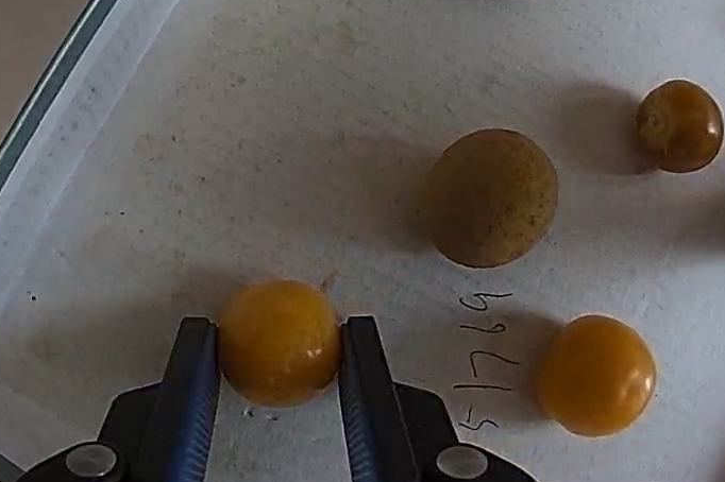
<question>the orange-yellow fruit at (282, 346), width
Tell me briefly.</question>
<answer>Around 2.2 cm, I'd say.</answer>
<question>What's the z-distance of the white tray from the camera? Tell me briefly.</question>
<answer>Roughly 14.1 cm.</answer>
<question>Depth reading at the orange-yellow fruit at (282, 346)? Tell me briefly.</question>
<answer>About 11.1 cm.</answer>
